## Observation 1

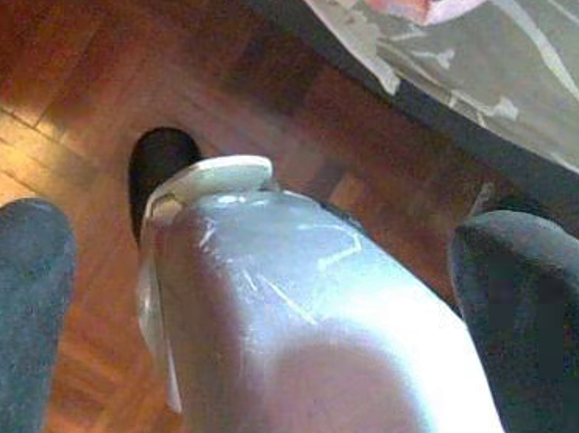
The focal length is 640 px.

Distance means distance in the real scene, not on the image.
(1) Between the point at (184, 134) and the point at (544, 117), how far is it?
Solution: 34.2 cm.
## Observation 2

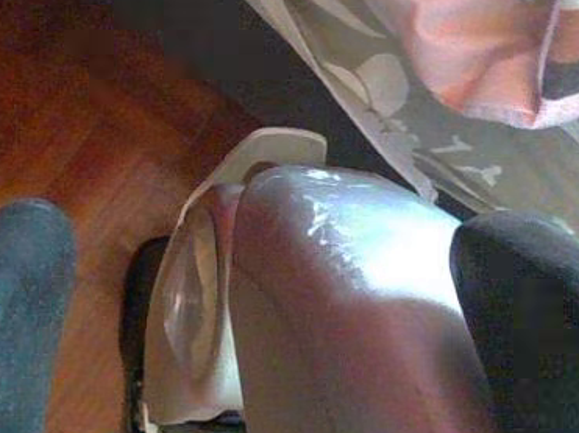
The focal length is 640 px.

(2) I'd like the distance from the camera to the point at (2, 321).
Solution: 6.4 cm.
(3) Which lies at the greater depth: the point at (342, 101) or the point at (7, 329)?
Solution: The point at (342, 101).
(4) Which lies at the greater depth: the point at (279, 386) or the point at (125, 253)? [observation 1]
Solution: The point at (125, 253).
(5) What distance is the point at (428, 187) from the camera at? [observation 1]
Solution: 65.2 cm.
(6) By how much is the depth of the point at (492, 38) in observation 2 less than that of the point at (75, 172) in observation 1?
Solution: 38.1 cm.
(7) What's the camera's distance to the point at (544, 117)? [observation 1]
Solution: 35.0 cm.
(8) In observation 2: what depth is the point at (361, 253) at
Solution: 12.3 cm.
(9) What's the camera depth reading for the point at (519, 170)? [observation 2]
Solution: 31.2 cm.
